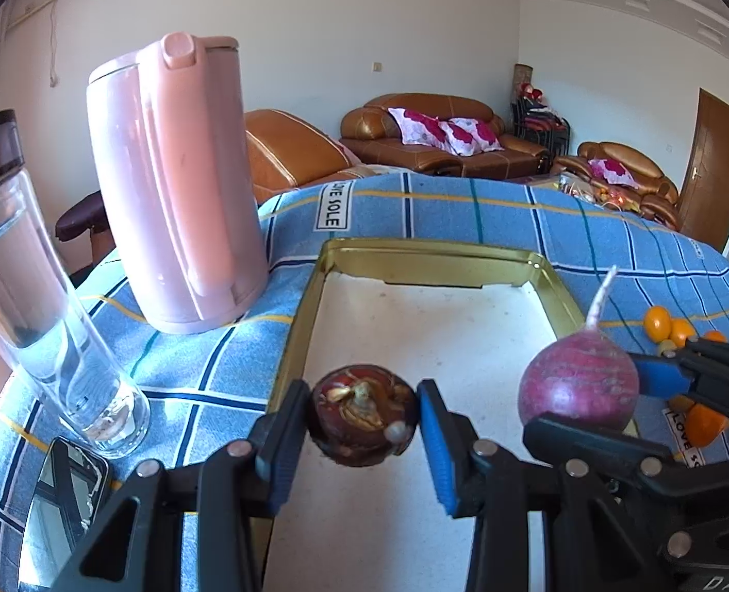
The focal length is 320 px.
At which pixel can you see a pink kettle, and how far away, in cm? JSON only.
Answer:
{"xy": [176, 188], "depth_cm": 12.9}

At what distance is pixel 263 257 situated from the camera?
0.932 ft

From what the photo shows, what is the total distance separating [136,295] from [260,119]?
44.97 inches

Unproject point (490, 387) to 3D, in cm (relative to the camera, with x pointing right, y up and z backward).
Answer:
(8.7, -6.2, -19.8)

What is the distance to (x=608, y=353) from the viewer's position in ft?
0.282

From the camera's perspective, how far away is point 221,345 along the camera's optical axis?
0.740ft

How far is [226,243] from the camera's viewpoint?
0.549ft

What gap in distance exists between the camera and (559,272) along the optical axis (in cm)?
30.0

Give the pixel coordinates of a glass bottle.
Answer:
(27, 292)

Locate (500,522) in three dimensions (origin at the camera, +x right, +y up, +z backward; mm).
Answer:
(29, -47, -49)

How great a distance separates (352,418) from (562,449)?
73mm

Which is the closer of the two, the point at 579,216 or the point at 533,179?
the point at 579,216

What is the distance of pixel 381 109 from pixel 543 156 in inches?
75.30

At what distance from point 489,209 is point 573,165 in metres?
3.307

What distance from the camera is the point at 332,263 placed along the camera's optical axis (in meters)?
0.276

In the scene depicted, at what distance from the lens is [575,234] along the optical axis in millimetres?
318

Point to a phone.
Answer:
[63,497]

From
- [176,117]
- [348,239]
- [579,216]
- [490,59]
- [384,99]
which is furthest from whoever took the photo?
[490,59]

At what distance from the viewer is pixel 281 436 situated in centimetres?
8.3

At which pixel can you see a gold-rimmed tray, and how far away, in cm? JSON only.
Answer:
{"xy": [423, 253], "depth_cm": 26.9}

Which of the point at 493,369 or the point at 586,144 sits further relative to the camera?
the point at 586,144
